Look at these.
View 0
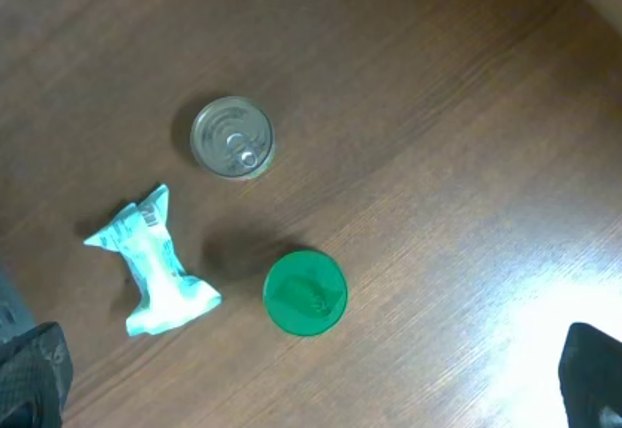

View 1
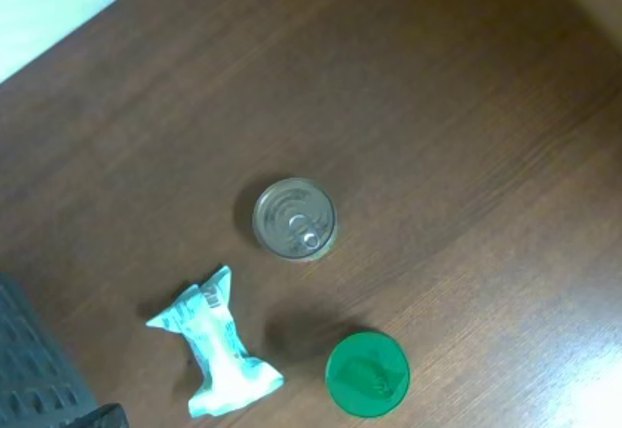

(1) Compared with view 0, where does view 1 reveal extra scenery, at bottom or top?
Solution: Top
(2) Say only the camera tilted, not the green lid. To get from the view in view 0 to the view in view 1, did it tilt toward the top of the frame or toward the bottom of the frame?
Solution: Toward the top of the frame
